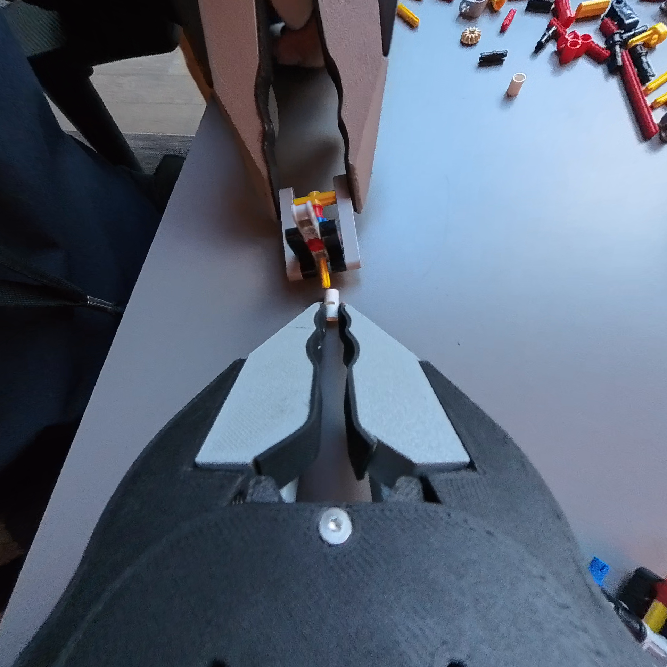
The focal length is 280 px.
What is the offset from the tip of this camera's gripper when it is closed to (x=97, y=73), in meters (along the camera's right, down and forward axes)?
(-1.140, -1.243, 1.200)

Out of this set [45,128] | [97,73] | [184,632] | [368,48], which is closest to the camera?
[184,632]

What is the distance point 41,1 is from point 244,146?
12.55 inches

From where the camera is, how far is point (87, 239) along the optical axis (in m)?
0.21

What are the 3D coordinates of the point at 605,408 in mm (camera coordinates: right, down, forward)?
(125, 34, 128)

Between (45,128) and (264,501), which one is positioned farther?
(45,128)

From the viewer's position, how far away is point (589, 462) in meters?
0.12

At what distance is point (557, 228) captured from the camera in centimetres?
15.3

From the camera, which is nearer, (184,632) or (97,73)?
(184,632)

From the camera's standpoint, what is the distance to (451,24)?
0.20m

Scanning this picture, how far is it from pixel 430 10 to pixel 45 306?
340mm

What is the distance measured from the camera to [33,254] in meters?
0.18

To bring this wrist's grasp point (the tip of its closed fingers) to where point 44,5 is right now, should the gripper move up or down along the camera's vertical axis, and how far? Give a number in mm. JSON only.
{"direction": "up", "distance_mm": 286}

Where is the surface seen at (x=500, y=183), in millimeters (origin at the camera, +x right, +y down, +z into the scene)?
(98, -88, 164)

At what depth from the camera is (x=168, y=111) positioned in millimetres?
1219

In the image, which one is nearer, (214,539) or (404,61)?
(214,539)

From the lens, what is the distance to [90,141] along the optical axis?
1.260 feet

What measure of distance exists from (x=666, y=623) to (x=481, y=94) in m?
0.27

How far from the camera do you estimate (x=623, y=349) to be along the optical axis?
0.13 meters

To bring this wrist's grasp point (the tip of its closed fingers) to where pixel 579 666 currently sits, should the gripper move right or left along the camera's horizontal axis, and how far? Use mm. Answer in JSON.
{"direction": "right", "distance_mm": 33}

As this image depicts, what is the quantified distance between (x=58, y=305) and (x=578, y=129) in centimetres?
34.3

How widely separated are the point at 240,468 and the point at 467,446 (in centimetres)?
5.4

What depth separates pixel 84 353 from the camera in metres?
0.21

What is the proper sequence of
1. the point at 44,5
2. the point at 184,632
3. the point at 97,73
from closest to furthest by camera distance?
1. the point at 184,632
2. the point at 44,5
3. the point at 97,73

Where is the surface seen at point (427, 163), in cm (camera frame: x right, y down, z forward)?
(5.8, -10.6, 17.4)

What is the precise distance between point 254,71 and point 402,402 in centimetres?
15.7

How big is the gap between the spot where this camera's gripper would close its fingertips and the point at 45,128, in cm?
23.0
